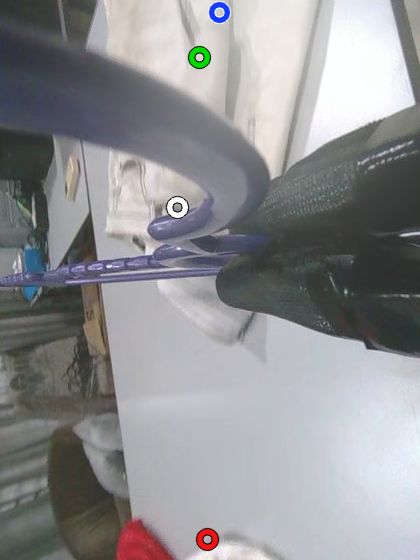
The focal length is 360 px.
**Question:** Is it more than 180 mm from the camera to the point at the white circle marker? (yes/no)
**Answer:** Yes.

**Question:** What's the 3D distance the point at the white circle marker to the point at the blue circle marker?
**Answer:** Approximately 160 mm.

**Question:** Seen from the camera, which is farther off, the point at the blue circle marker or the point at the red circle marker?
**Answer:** The point at the red circle marker.

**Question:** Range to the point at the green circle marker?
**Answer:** Approximately 299 mm.

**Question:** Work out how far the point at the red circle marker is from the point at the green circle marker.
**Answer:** Approximately 529 mm.

